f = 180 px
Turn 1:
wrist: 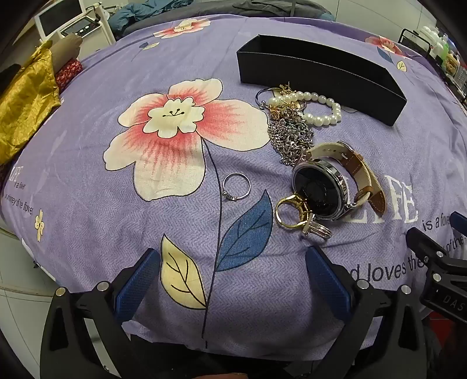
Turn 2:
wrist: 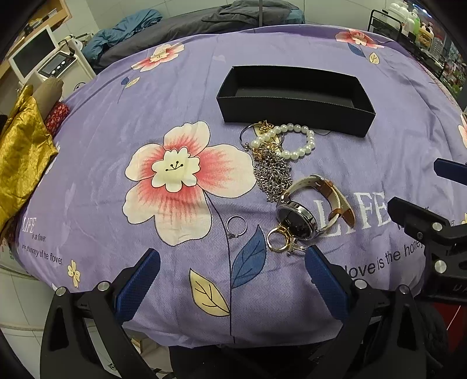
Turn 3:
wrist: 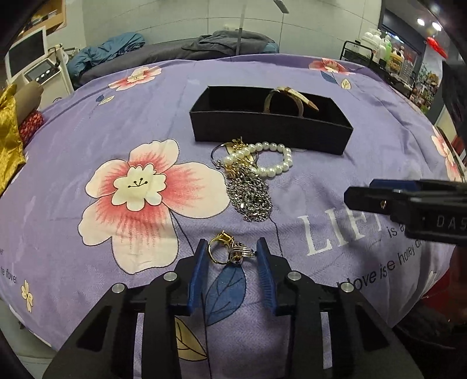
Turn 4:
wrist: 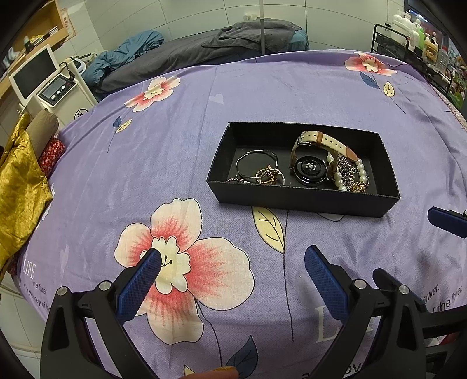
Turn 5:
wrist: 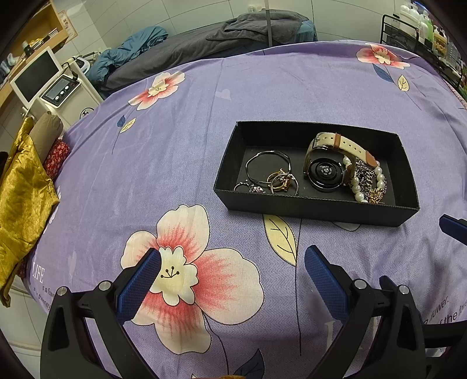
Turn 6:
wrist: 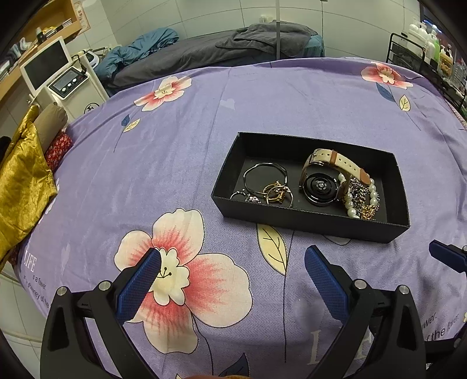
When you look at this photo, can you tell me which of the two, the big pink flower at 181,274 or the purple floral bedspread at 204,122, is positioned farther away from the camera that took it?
the purple floral bedspread
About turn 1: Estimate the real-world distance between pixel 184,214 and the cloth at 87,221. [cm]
9.3cm
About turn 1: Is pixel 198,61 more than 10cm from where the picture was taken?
yes
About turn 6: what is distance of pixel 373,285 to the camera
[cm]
11.7cm
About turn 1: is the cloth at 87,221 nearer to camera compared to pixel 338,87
yes
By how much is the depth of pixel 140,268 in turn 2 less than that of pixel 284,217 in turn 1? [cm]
2.9cm
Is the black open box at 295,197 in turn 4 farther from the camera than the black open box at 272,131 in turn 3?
no
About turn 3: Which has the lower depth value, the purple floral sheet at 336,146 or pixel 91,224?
pixel 91,224
